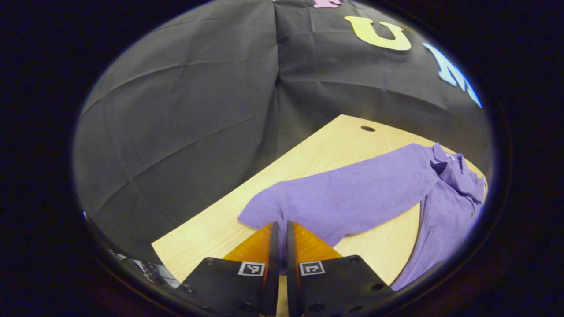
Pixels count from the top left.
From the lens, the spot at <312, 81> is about 66.1 centimeters away.
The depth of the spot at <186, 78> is 37.5 centimeters.
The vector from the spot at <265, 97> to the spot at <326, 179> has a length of 73.2 centimeters.
